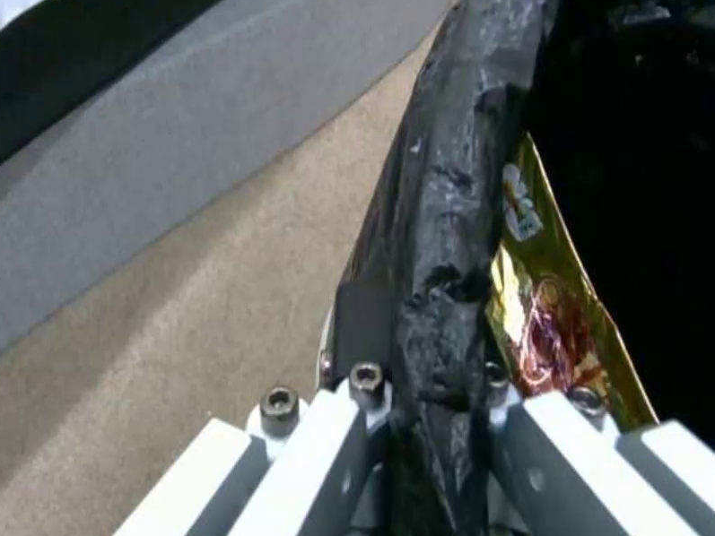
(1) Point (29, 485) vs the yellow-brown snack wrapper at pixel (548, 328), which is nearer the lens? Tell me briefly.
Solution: The closer one is the yellow-brown snack wrapper at pixel (548, 328).
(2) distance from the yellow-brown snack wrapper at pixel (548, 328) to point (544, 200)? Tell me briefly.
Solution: approx 49 mm
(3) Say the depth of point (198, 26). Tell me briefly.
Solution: 442 mm, roughly.
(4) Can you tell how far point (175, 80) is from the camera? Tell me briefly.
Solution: Approximately 439 mm.
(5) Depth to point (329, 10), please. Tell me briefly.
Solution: 550 mm.
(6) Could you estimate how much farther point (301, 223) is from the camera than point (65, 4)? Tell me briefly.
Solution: The gap is 283 mm.
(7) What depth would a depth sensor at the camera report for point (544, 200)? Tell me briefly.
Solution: I'd say 211 mm.
